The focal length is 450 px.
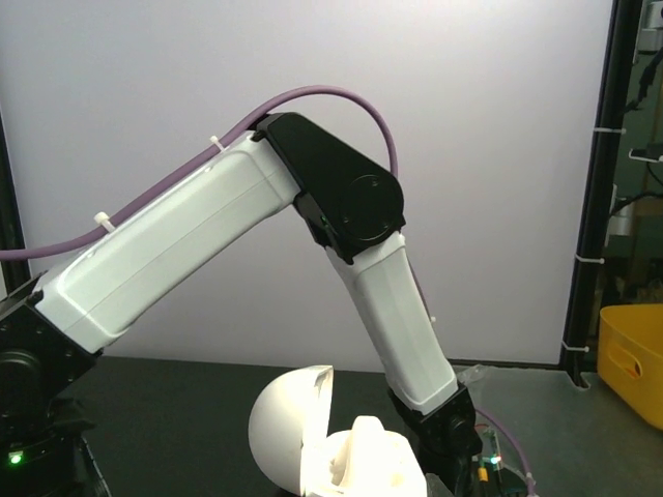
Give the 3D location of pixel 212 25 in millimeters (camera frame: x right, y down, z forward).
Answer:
(-188, -356, 734)

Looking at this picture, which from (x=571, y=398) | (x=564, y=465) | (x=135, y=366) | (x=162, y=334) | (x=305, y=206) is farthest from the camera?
(x=162, y=334)

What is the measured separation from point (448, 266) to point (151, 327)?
57.5 cm

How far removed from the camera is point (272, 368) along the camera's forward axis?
0.813 metres

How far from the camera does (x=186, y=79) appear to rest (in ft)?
2.508

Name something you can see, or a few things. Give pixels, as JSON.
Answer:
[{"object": "case", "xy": [368, 465]}]

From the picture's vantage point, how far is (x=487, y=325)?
2.620 feet

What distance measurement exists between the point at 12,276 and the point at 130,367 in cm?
29.0

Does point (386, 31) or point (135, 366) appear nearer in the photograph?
point (386, 31)

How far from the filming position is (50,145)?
0.830m

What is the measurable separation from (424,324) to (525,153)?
44.1 centimetres

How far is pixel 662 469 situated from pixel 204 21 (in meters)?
0.920

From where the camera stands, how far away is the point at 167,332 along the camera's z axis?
89.2cm

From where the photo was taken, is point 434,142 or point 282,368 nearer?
point 434,142

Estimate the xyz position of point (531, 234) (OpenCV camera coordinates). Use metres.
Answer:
(0.342, -0.024, 0.744)

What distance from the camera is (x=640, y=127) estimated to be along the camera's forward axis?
0.649 metres

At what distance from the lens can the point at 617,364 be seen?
67.8cm

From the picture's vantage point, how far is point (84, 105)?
0.801 meters
